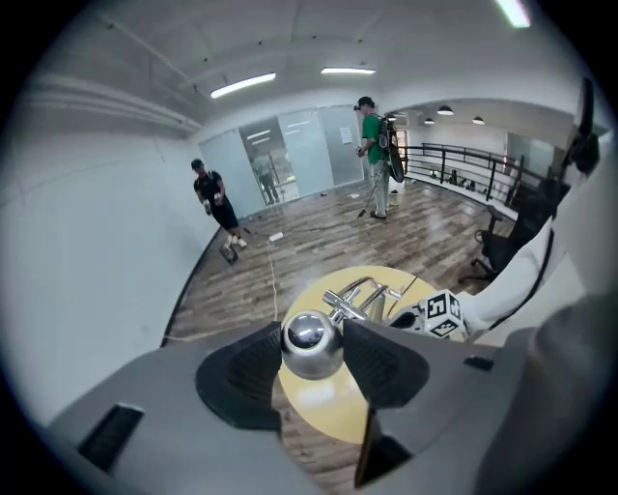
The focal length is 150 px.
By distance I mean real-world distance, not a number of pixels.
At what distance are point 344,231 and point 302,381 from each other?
6.872ft

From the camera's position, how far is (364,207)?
110.18 inches

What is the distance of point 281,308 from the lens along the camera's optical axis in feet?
4.535

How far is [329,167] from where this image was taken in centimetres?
400.0

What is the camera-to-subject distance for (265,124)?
302.2cm

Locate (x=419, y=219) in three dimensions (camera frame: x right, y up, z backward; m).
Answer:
(1.766, 0.476, -2.055)

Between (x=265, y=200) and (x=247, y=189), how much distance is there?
0.600 metres

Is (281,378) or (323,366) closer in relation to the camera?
(323,366)

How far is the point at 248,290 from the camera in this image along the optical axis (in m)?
1.666

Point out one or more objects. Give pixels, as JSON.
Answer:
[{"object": "round chrome cap", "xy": [310, 345]}]

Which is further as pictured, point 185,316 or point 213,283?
point 213,283

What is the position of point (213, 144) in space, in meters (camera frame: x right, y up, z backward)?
(-2.562, 2.738, -2.914)

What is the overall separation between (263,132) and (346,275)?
428.5 centimetres

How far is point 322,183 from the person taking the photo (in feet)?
13.800

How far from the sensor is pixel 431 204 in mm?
2377

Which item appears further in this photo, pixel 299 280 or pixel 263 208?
pixel 263 208

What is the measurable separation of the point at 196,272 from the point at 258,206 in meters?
2.562

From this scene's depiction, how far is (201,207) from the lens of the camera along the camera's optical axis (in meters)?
2.926
